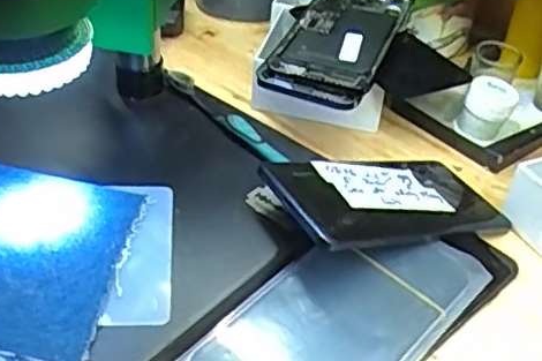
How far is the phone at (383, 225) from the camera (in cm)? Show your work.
Opposite edges: (258, 168), (510, 228)
Physical size parallel to the image plane: about 16.1 cm
Apparent size = sqrt((510 - 258)^2 + (228 - 168)^2) = 259 px
Focal length: about 700 px
Distance = focal length * physical size / apparent size = 700 * 16.1 / 259 = 43.5 cm
